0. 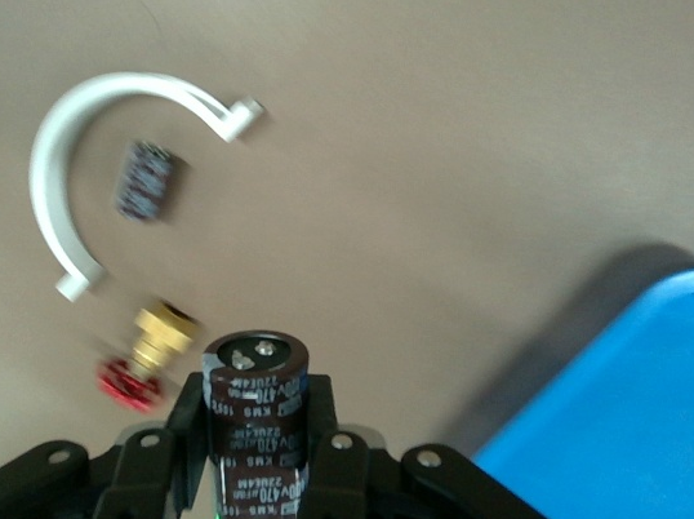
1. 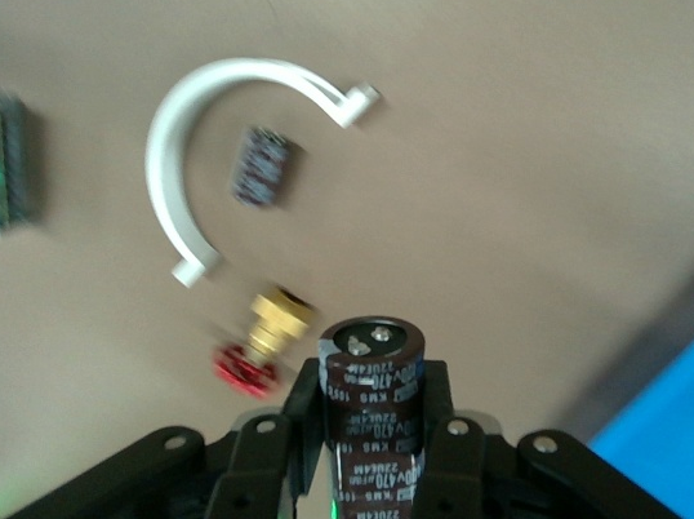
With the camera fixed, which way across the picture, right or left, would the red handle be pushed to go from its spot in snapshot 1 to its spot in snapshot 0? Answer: Left.
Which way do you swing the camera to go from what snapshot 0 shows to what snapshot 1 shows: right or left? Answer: Left.
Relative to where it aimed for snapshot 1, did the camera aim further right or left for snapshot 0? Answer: Right.
